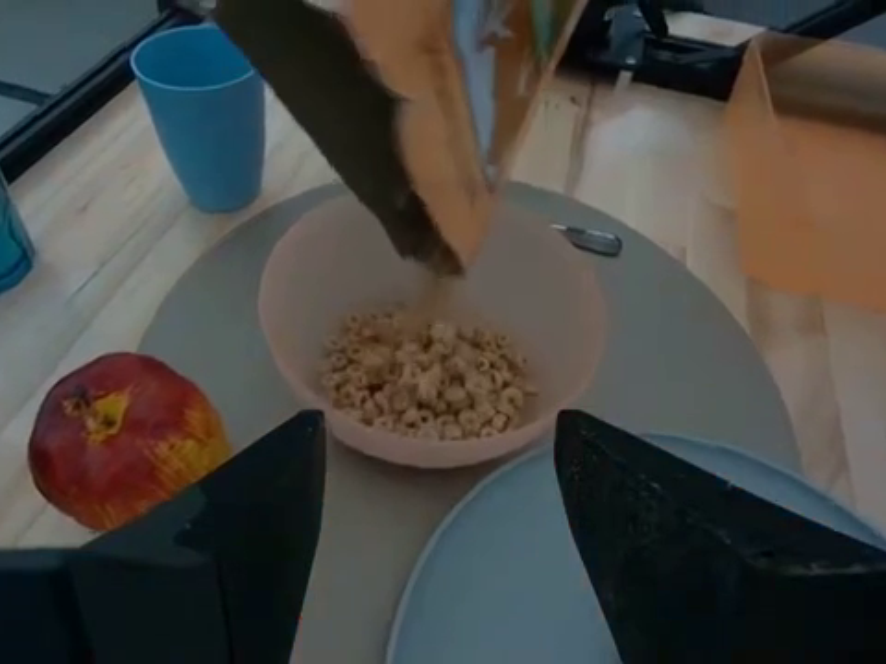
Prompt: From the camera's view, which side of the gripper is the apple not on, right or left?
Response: right

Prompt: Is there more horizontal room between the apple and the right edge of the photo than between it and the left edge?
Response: yes

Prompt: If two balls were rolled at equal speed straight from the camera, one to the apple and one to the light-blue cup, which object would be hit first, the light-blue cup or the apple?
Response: the apple

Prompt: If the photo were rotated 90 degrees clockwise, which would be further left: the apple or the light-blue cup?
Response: the apple

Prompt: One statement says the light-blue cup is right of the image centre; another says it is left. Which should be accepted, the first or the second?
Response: the second

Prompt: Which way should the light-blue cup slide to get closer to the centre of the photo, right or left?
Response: right

